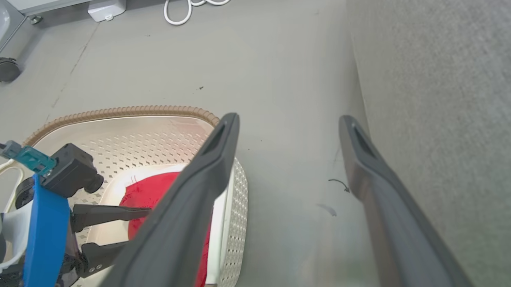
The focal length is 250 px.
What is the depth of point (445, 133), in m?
0.12
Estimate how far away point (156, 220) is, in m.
0.06
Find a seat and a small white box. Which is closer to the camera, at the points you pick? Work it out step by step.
Seat: pixel (479, 80), depth: about 10.6 cm
Small white box: pixel (107, 8), depth: about 67.6 cm
Depths: 10.6 < 67.6
Closer to the camera: seat
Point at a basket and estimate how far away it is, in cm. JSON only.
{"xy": [127, 112], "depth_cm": 30.6}
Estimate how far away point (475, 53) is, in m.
0.11
